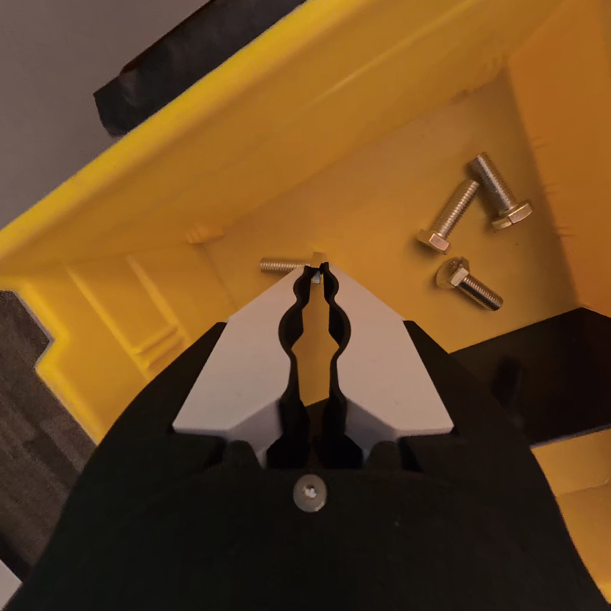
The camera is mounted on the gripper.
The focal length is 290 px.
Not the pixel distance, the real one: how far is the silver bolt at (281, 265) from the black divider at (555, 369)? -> approx. 145 mm
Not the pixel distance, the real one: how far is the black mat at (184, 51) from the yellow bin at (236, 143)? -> approx. 115 mm
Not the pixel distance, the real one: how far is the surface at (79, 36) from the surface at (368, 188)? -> approx. 174 mm
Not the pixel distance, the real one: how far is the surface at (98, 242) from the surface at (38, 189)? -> approx. 135 mm
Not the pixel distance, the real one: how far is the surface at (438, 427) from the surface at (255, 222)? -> approx. 143 mm
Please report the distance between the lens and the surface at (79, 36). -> approx. 153 mm
